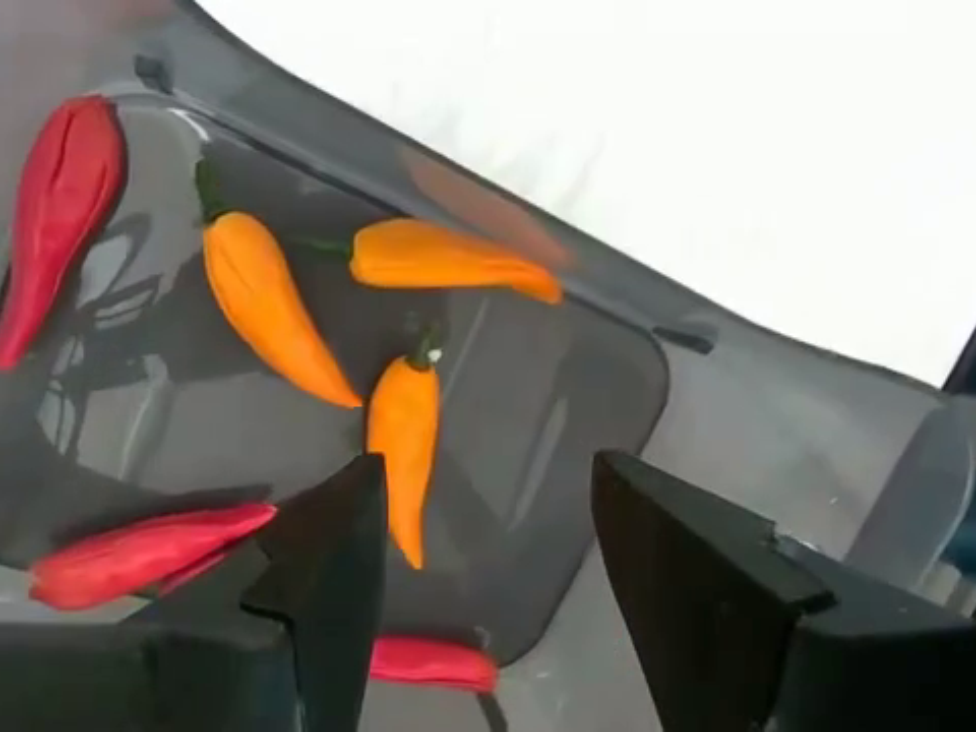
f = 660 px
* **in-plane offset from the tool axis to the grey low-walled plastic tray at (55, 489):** Left: 100 millimetres; down: 25 millimetres.
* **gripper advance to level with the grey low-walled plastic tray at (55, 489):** 43 millimetres.
